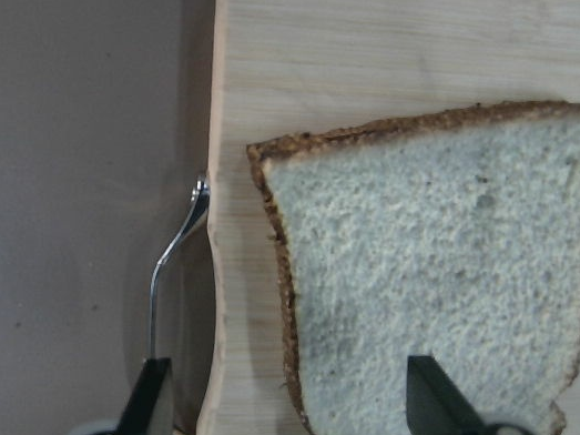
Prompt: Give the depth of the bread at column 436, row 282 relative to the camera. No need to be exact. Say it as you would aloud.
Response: sixteen centimetres

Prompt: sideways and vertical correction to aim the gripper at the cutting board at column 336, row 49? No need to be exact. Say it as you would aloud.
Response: right by one centimetre; up by ten centimetres

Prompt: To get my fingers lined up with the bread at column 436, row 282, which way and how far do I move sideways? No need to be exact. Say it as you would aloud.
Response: right by five centimetres

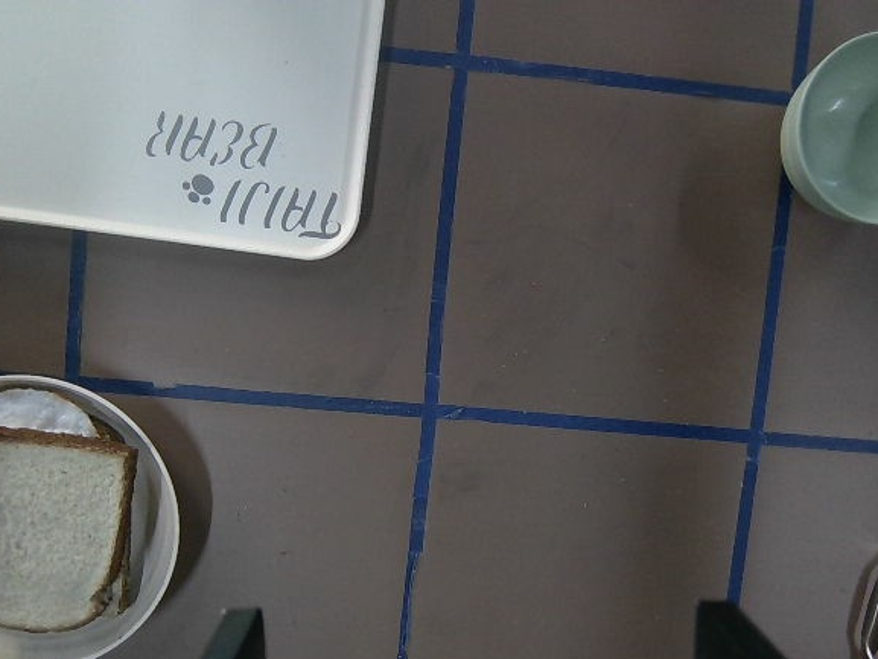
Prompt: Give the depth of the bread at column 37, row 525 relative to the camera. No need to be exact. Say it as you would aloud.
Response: forty-six centimetres

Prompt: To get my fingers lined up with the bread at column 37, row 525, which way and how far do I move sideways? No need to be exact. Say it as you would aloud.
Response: left by twenty-six centimetres

